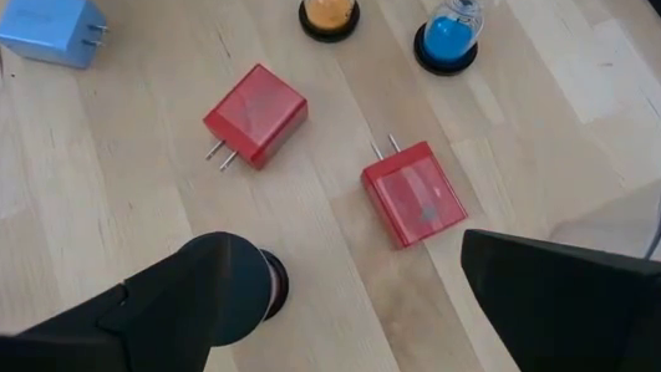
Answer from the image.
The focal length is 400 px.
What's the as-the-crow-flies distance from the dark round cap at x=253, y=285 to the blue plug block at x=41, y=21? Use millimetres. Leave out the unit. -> 259
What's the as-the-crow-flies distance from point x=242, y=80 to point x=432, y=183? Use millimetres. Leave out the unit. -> 142
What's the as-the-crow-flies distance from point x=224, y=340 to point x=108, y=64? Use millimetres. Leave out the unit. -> 242
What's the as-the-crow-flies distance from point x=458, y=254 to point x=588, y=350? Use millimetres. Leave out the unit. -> 206
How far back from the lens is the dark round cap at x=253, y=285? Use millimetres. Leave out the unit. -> 167
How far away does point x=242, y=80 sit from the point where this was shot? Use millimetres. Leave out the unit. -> 271
